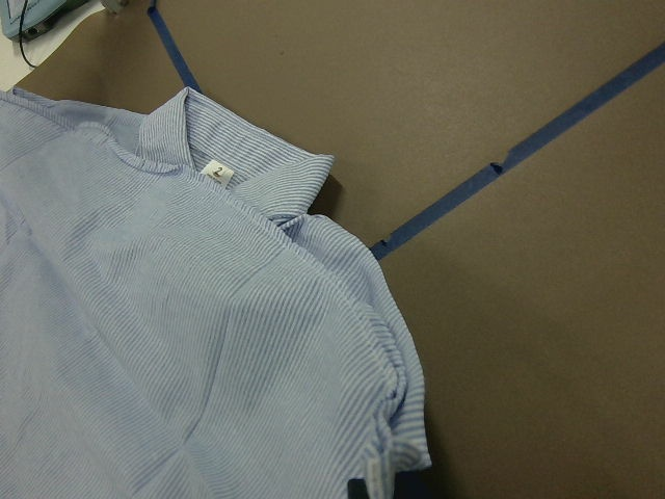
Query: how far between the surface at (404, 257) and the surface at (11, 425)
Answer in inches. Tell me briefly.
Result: approx 10.8 in
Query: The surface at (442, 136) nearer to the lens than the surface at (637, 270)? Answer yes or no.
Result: No.
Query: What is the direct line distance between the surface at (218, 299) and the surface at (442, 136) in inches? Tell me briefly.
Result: The distance is about 6.3 in.
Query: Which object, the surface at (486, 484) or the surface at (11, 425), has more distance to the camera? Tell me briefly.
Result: the surface at (11, 425)
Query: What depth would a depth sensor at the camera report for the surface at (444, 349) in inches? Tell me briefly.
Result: 9.5 in from the camera.
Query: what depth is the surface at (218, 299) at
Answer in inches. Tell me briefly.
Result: It's roughly 10.0 in from the lens.
